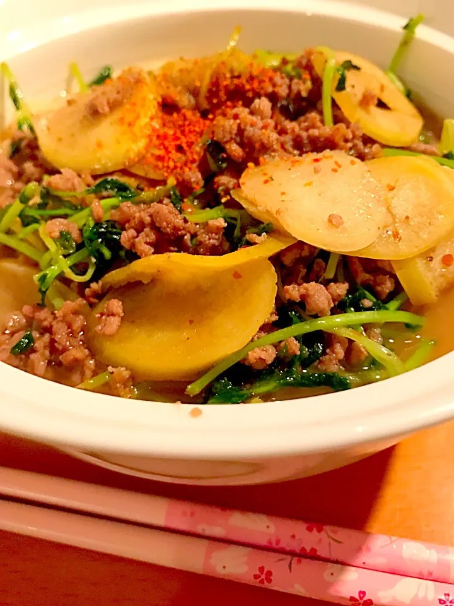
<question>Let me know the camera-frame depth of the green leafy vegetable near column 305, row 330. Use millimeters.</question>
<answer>199 mm.</answer>
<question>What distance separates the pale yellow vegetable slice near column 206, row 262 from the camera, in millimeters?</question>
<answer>197 mm.</answer>
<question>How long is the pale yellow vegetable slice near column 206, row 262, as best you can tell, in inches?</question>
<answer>1.9 in.</answer>
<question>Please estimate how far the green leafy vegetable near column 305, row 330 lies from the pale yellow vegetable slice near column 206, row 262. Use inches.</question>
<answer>1.2 in.</answer>
